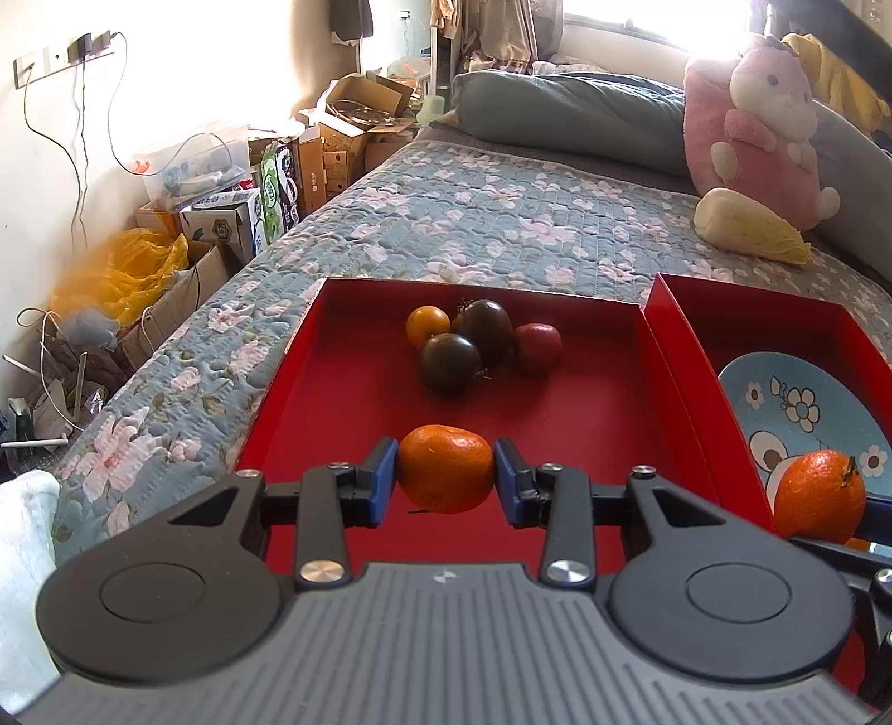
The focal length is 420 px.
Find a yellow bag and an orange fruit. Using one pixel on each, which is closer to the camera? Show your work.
Yellow bag: at (125, 275), depth ≈ 76.3 cm
Orange fruit: at (444, 474), depth ≈ 13.0 cm
Compare the depths: 13.0 < 76.3
Closer: orange fruit
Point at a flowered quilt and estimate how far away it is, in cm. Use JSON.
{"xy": [444, 212], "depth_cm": 45.5}
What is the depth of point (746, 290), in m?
0.262
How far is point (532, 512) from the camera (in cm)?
10.1
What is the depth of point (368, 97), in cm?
178.7
